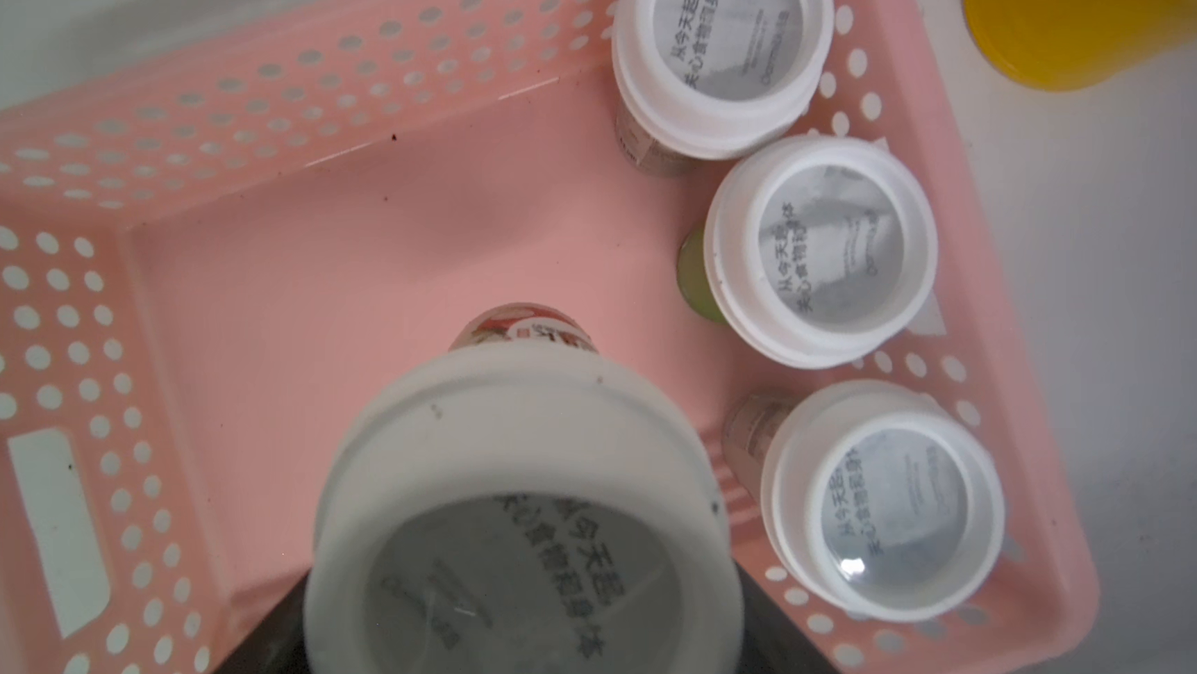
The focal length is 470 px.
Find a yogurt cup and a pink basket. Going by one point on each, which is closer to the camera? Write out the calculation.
Yogurt cup: at (724, 17), depth ≈ 15.3 cm
Pink basket: at (150, 289), depth ≈ 22.9 cm
Comparison: 15.3 < 22.9
Closer to the camera: yogurt cup
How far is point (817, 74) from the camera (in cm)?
14.9
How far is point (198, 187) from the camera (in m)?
0.218
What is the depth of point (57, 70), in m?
0.233
